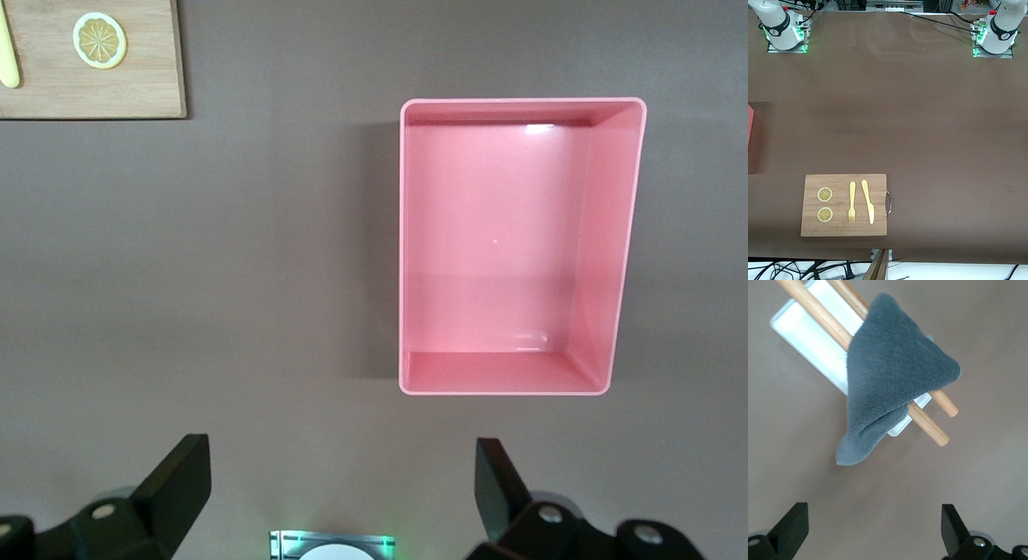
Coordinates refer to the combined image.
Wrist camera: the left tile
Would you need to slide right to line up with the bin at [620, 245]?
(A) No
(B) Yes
(B) Yes
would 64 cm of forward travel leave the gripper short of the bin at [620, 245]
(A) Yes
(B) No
(B) No
